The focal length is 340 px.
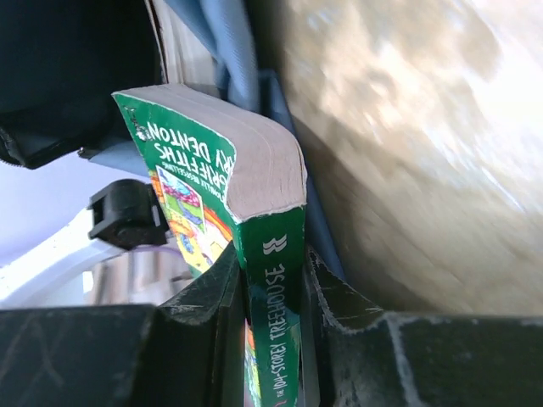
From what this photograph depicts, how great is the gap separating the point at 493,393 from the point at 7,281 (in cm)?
58.0

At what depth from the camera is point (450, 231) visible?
77 mm

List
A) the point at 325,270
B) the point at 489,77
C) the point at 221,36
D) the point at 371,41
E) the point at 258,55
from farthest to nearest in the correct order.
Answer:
the point at 258,55, the point at 221,36, the point at 325,270, the point at 371,41, the point at 489,77

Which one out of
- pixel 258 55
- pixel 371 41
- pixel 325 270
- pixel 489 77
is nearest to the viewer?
pixel 489 77

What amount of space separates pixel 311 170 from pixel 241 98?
4.4 cm

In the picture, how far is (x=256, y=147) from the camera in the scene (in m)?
0.11

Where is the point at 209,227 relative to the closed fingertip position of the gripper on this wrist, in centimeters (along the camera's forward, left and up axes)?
(2.4, 3.4, 0.8)

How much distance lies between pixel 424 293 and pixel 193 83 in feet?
0.48

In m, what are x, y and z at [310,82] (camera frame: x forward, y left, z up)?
(0.124, -0.012, 0.047)

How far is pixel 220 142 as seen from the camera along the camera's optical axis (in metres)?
0.12

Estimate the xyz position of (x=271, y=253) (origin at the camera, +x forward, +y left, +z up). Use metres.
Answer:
(0.105, 0.002, -0.014)

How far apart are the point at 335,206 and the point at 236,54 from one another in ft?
0.24

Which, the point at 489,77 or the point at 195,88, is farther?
the point at 195,88

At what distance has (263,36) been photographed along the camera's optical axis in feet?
0.51

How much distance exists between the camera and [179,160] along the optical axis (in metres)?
0.16

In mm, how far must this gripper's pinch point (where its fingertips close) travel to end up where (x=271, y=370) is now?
52

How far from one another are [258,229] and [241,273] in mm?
21

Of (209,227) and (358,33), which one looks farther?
(209,227)

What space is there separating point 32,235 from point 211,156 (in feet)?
2.24

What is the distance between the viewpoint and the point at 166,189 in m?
0.19

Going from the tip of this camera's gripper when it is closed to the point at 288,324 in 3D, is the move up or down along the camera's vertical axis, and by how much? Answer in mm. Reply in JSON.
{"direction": "down", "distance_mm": 26}

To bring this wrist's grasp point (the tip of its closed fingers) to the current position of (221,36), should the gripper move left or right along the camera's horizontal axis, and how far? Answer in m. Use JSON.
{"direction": "left", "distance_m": 0.022}

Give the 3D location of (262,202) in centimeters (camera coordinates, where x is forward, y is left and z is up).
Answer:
(9.8, 0.5, 0.2)

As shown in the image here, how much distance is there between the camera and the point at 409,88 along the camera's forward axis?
0.08m

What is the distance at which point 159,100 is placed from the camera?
0.485 ft

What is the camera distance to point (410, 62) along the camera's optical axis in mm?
76

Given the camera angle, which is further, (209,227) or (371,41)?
(209,227)
